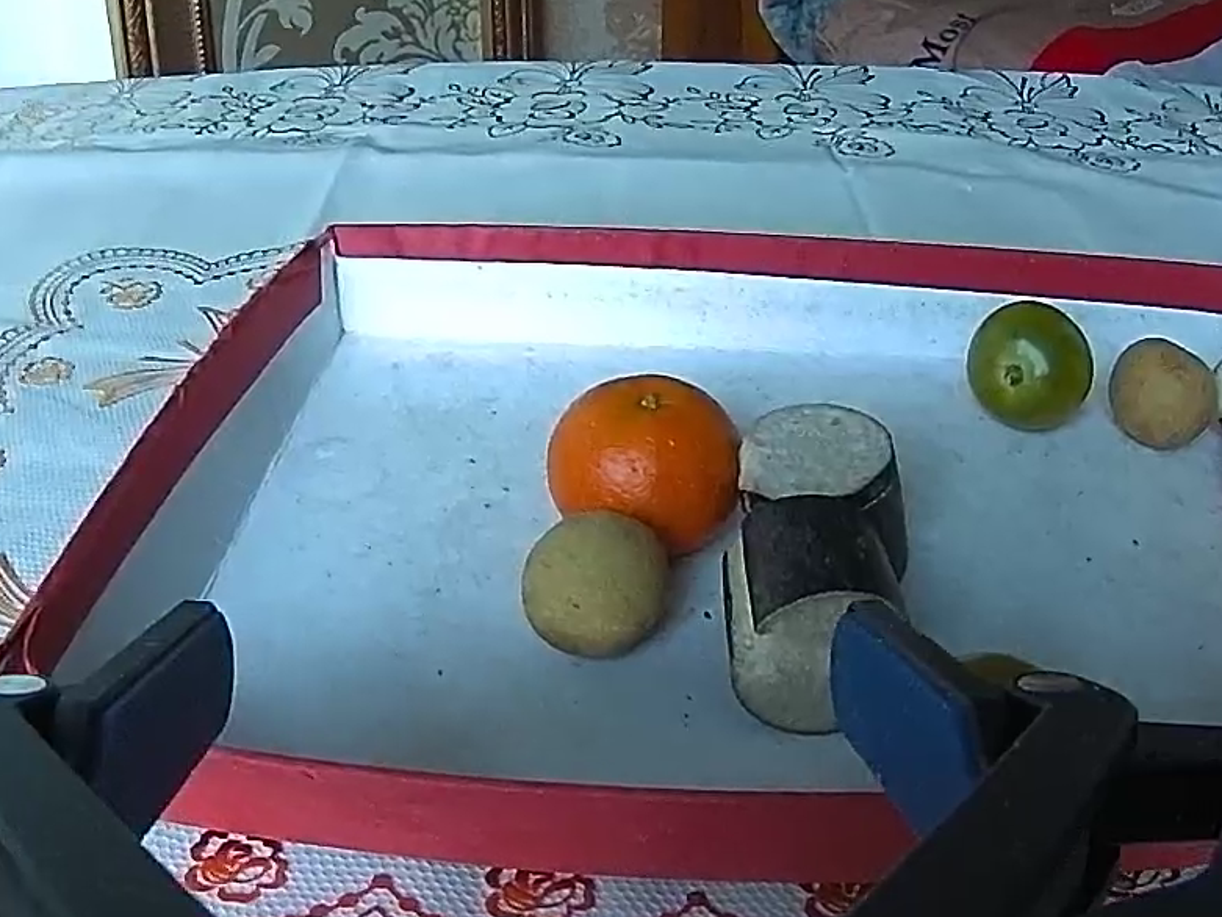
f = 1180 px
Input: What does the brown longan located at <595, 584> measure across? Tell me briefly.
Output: Around 1.1 inches, I'd say.
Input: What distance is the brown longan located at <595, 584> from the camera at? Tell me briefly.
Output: Roughly 8.6 inches.
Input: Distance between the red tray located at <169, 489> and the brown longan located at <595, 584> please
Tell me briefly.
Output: Somewhere around 3.8 inches.
